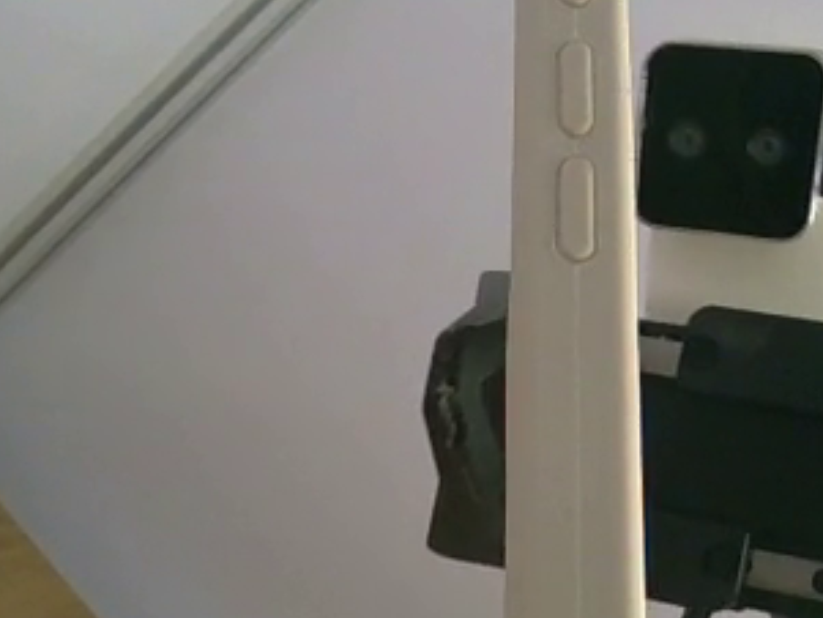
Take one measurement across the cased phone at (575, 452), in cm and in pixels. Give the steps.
True span ~ 1.2 cm
Endpoints: (507, 452), (638, 452)
Apparent span = 638 - 507 = 131 px
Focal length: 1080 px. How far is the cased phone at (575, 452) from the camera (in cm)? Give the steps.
Depth = focal length * true span / apparent span = 1080 * 1.2 / 131 = 9.9 cm
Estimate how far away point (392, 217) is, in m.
0.777
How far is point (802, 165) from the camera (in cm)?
24.0
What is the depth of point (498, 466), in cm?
19.8
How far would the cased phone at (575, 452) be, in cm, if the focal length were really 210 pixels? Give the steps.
Depth = focal length * true span / apparent span = 210 * 1.2 / 131 = 1.9 cm
